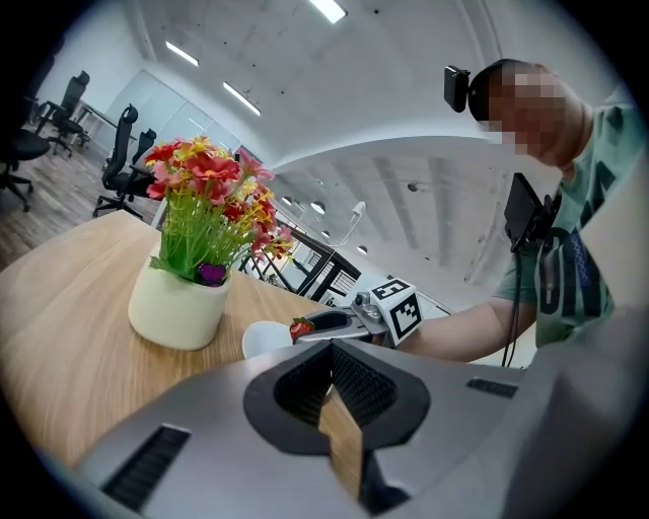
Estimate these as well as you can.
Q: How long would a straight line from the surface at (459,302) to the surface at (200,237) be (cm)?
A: around 746.7 centimeters
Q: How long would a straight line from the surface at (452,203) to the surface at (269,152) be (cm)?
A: around 533.3 centimeters
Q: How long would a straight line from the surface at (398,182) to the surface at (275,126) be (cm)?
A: around 400.2 centimeters
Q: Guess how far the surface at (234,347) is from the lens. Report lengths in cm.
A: around 16.7 centimeters
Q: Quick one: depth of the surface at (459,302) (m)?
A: around 4.885 meters
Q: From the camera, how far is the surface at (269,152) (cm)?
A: around 413.1 centimeters
